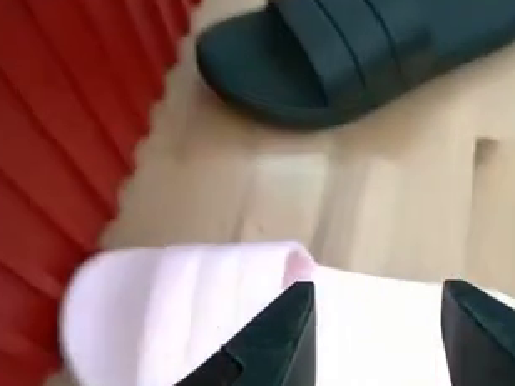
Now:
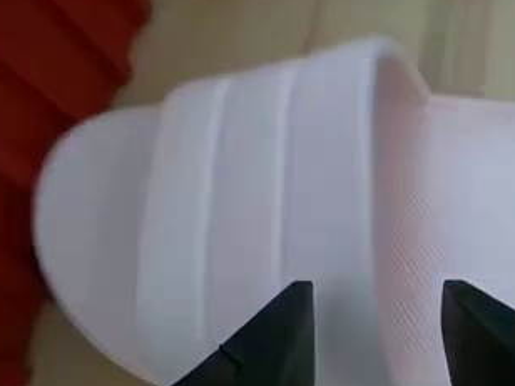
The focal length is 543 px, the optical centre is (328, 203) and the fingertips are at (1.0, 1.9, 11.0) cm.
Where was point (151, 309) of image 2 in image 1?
out of view
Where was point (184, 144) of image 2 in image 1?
[173, 292]
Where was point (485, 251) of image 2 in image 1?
[336, 366]
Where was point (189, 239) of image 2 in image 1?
[175, 351]
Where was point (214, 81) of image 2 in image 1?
[193, 246]
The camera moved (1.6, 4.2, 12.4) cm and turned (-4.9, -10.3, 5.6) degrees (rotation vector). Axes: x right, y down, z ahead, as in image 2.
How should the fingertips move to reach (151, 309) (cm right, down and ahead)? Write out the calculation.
Same point in image 1: out of view, so can't triangulate
Estimated depth ≈ 14.0 cm
Right of the camera = (x - centre x) × depth / focal length = (151 - 328) × 14.0 / 543 = -4.6 cm
Down from the camera = (y - centre y) × depth / focal length = (309 - 203) × 14.0 / 543 = 2.7 cm
Offset = (right, down, depth) - fingertips = (-4.6, 2.7, 14.0) - (1.0, 1.9, 11.0) = (-5.6, 0.8, 3.0) cm
Between the fingers? no
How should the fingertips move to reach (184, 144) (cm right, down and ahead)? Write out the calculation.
Same point in image 1: (173, 292)
Lens distortion: small
Without the rotation = (173, 292) rotated by (4.9, 10.3, -5.6) degrees = (282, 252)
Shift in y = 252 - 144 = 108 px
Pixels from centre = 252 - 203 = 49 px
Depth = (focal length × move down - pixels from centre × move ahead) / shift = (543 × 4.2 - 49 × 12.4) / 108 = (2280.6 - 607.6) / 108 = 1673 / 108 = 15.5 cm
Right of the camera = (x - centre x) × depth / focal length = (184 - 328) × 15.5 / 543 = -4.1 cm
Down from the camera = (y - centre y) × depth / focal length = (144 - 203) × 15.5 / 543 = -1.7 cm
Offset = (right, down, depth) - fingertips = (-4.1, -1.7, 15.5) - (1.0, 1.9, 11.0) = (-5.1, -3.6, 4.5) cm
Between the fingers? no
